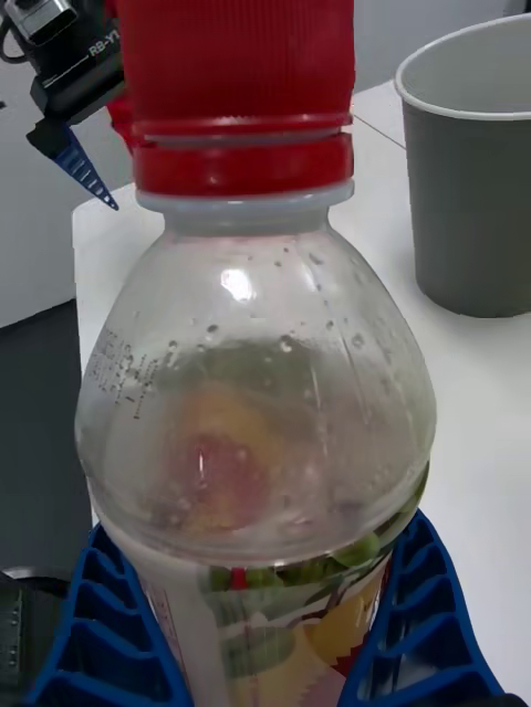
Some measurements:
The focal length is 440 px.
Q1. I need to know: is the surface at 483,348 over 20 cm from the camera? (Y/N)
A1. Y

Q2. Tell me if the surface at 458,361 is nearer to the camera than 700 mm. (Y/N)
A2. Y

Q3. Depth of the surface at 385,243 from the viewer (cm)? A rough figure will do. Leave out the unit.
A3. 60

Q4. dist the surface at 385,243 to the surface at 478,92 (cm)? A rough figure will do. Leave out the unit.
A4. 20

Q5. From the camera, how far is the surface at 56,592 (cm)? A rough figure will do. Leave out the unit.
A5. 51

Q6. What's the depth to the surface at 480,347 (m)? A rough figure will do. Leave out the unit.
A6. 0.46

